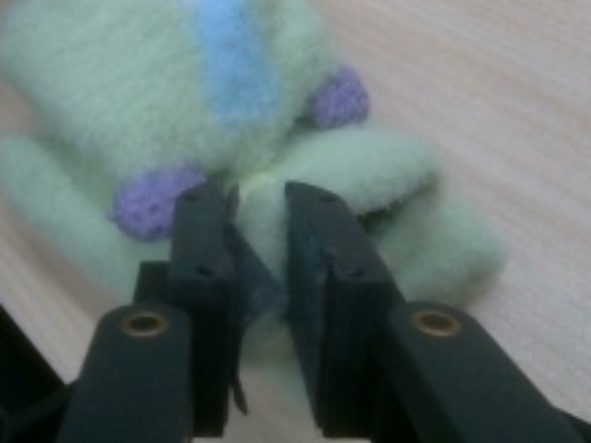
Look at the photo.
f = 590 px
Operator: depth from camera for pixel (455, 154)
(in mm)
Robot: 154 millimetres
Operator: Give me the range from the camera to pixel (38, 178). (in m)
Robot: 0.101 metres
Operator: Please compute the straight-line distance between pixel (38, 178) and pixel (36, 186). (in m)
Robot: 0.002 metres
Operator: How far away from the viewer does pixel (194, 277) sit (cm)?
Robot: 7.1 centimetres
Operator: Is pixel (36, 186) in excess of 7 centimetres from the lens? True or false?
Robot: true
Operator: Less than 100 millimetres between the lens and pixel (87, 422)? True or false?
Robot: true
